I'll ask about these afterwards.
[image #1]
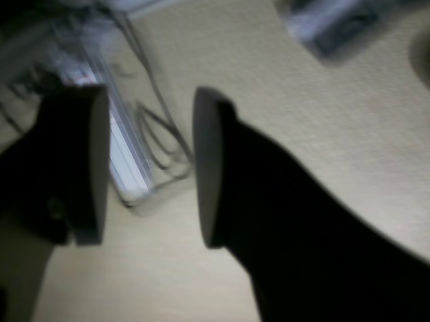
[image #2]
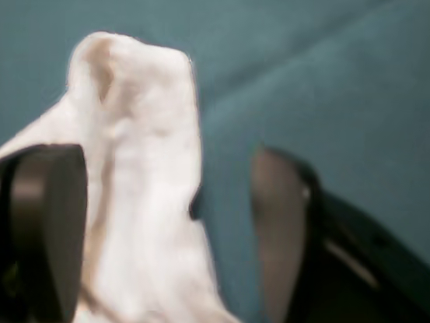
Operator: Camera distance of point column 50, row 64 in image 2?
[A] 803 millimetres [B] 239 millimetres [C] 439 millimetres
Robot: B
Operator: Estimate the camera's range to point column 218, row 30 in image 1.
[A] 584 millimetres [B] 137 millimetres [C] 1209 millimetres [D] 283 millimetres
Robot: A
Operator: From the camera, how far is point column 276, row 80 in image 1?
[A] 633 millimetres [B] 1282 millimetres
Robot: A
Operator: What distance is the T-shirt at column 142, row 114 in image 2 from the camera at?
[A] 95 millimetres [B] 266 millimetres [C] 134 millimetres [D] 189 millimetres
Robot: D
